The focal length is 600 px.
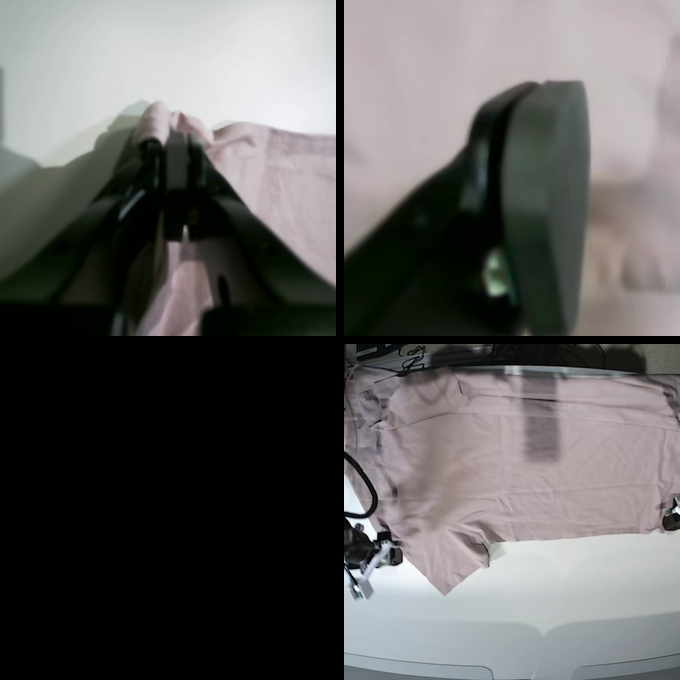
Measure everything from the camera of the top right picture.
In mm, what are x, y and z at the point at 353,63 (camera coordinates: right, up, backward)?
(-55, 39, -240)

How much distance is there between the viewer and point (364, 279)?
0.250ft

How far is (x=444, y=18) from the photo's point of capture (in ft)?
0.775

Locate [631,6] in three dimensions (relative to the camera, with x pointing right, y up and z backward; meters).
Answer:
(0.043, 0.059, -0.215)

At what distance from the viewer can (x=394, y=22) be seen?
24.0cm

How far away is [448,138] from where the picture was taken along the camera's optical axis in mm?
230

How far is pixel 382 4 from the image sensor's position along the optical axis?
0.242 m

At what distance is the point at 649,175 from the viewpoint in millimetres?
198

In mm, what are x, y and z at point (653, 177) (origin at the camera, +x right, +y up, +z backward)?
(47, -3, -198)

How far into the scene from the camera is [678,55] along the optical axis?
0.206m

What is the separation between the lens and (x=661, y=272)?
191mm

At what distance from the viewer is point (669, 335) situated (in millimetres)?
190
